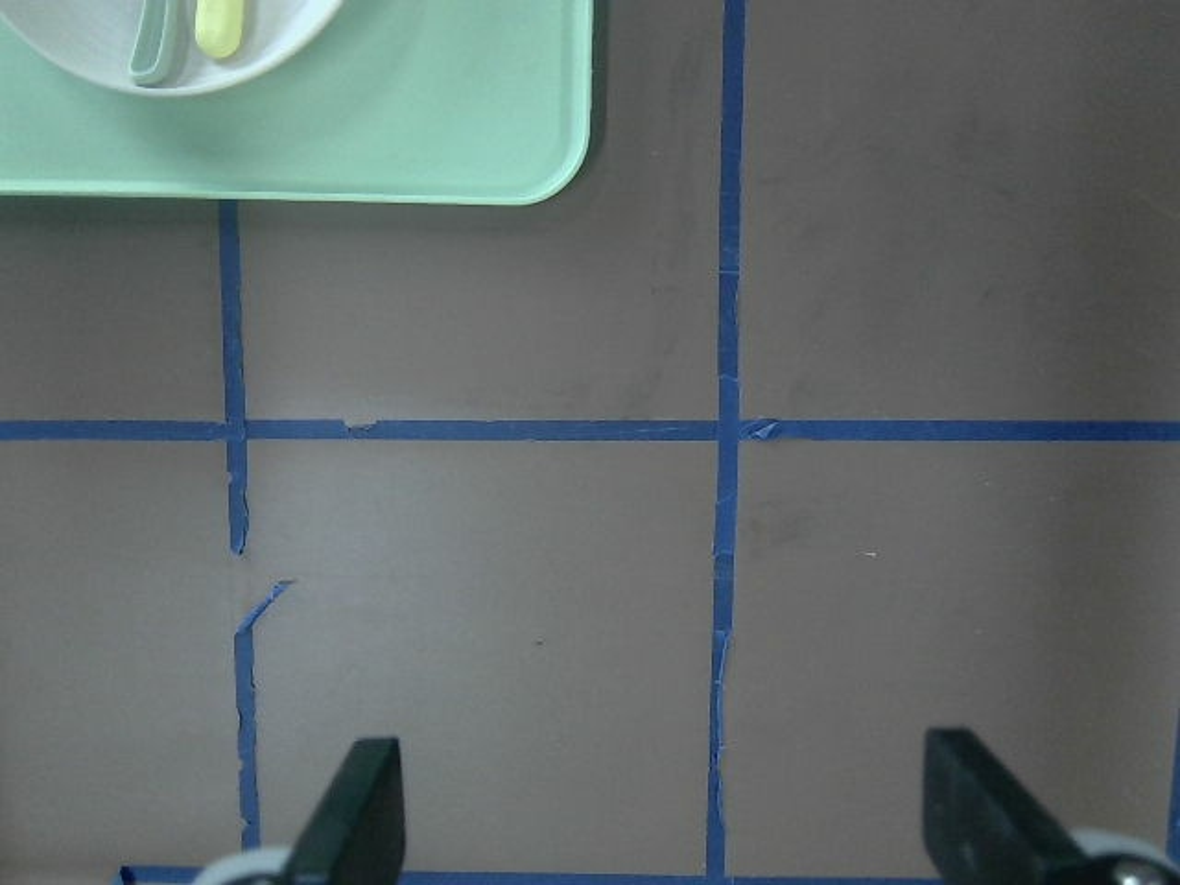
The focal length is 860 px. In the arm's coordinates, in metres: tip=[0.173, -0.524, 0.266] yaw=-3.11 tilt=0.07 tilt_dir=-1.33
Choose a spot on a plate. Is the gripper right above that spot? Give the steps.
Plate: at (83, 35)
Spot straight below the gripper: (631, 539)
Error right in the image: about -0.251 m
Error up in the image: about 0.247 m
Image right, in the arm's axes = (cos(yaw), sin(yaw)) = (cos(-3.11), sin(-3.11)) = (-1.000, -0.032)
Image up, in the arm's axes = (-sin(yaw), cos(yaw)) = (0.032, -1.000)
Move = error right * image right + error up * image up = -0.251 * (-1.000, -0.032) + 0.247 * (0.032, -1.000) = (0.259, -0.239) m
Goal = tip + move = (0.173, -0.524) + (0.259, -0.239) = (0.432, -0.763) m
Length of the move = sqrt(0.259^2 + (-0.239)^2) = 0.352 m
Lined up (within 0.02 m)? 0.352 >= 0.02, so no
